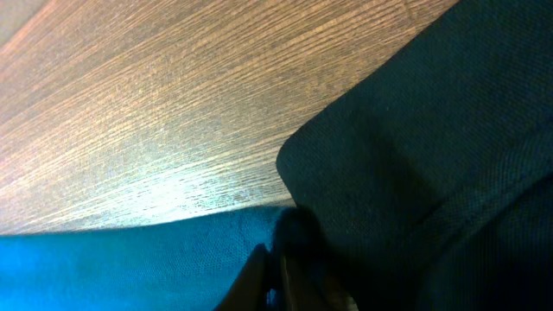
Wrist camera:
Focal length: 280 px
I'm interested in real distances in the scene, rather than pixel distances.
From the spot at (85, 202), how far is the spot at (224, 14)?
Answer:
16.0 cm
Which is the far one, the spot at (291, 62) or the spot at (541, 82)?
Answer:
the spot at (291, 62)
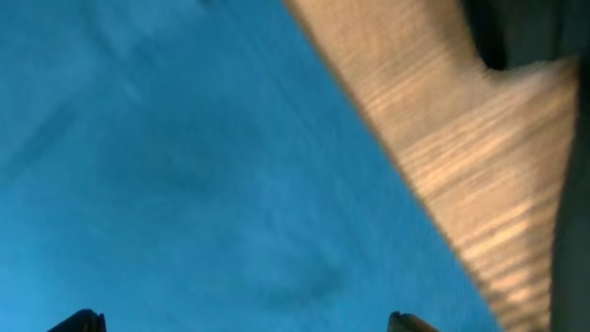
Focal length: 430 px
From the spot at (278, 248), how far is the spot at (83, 170)?
Answer:
10.3 cm
